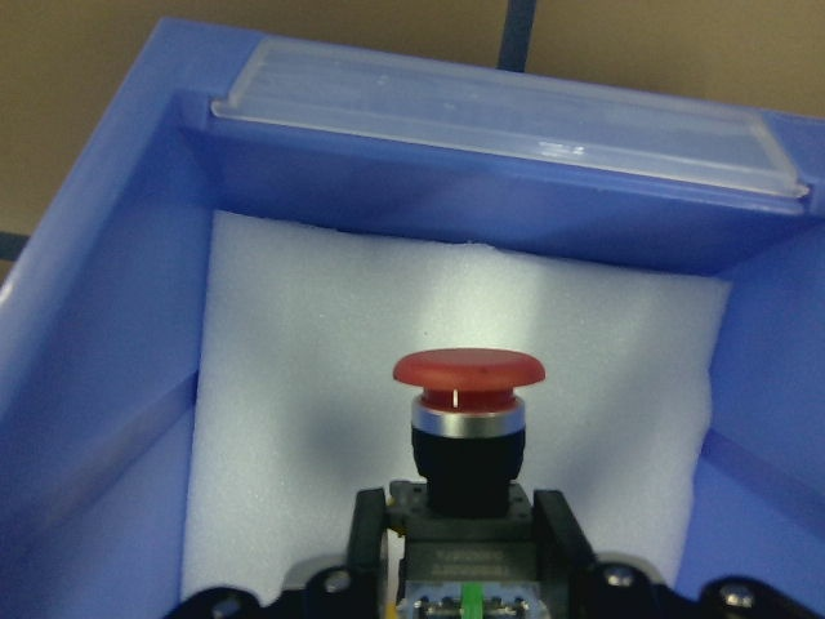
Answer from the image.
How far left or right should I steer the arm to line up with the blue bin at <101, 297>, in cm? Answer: Centering the tool tip on the blue bin at <101, 297> calls for a sideways translation of 7.5 centimeters to the left.
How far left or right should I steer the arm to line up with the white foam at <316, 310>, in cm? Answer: Centering the tool tip on the white foam at <316, 310> calls for a sideways translation of 4.4 centimeters to the left.
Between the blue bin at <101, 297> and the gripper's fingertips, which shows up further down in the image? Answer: In the image, the gripper's fingertips appear further down.
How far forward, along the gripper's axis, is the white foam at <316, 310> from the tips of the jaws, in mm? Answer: Depth-wise, along the approach, the white foam at <316, 310> lies in front of the fingers by 37 millimeters.
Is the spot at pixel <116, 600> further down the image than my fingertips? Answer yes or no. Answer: Yes.
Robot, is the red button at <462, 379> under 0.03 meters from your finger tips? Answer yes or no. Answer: No.
